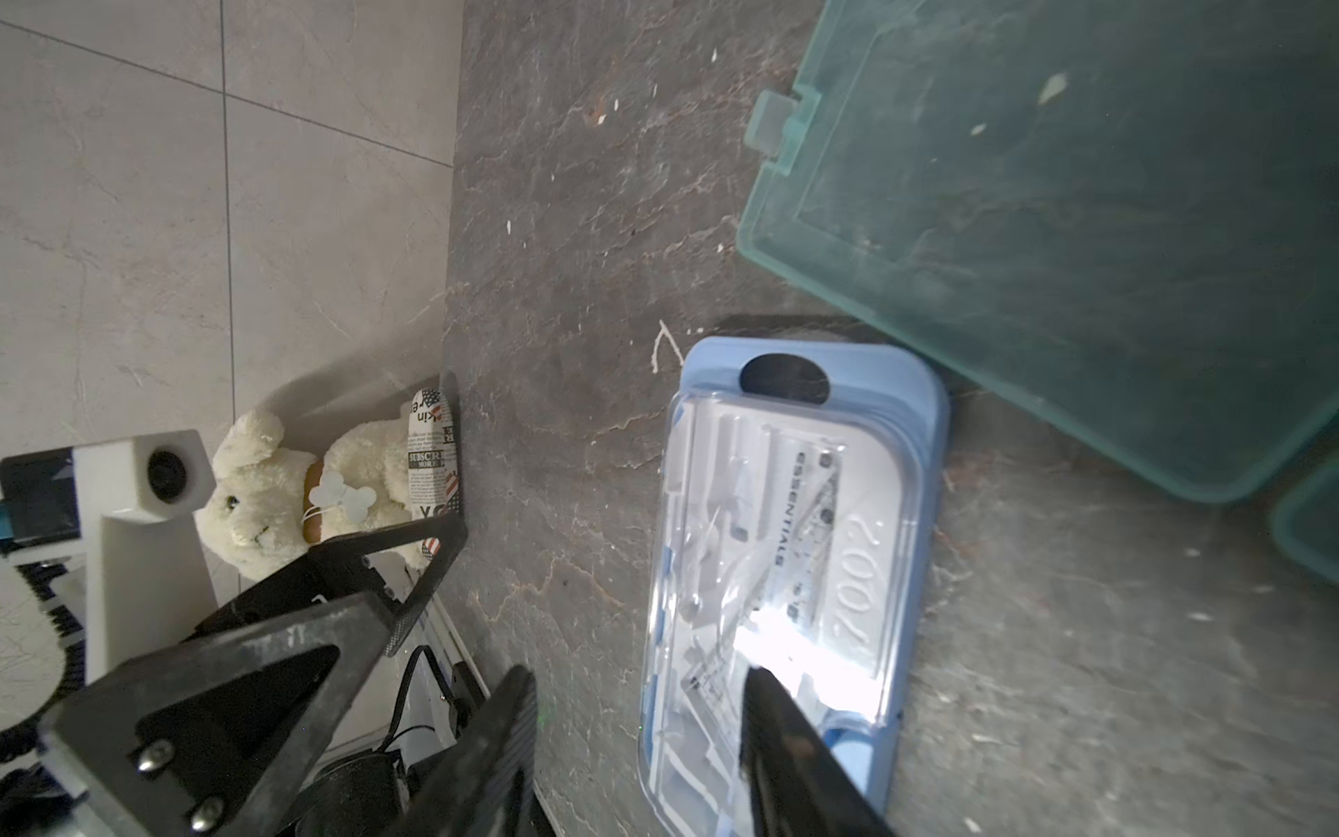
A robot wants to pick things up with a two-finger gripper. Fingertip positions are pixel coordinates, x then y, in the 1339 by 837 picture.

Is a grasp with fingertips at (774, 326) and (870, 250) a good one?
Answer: No

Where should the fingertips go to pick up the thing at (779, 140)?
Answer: [[746, 301], [822, 232]]

